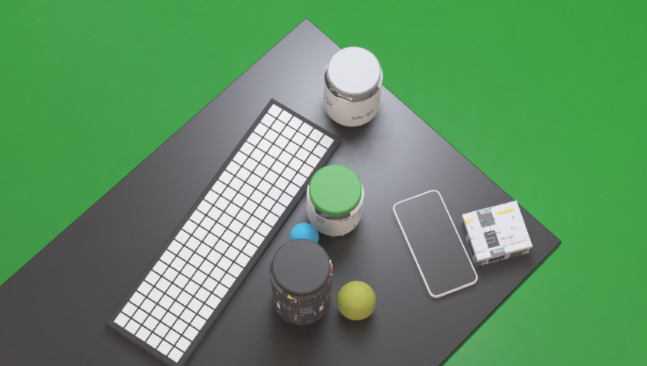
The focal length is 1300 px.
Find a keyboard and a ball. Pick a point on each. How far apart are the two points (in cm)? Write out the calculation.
Keyboard: pixel (223, 235), depth: about 193.4 cm
Ball: pixel (356, 300), depth: about 185.8 cm
Offset in the image plane: about 21.4 cm
Depth offset = 193.4 - 185.8 = 7.6 cm
Distance = sqrt(offset in the image plane^2 + depth offset^2) = sqrt(21.4^2 + 7.6^2) = 22.7 cm
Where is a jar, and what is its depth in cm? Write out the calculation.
Location: (300, 281)
Edges: (271, 281), (331, 281)
Size in pixels = 331 - 271 = 60 px
Real size: about 8.3 cm
Depth = focal length * real size / size in pixels = 1300 * 8.3 / 60 = 179.8 cm
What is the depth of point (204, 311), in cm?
188.9
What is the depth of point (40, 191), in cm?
281.1
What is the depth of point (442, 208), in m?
1.964
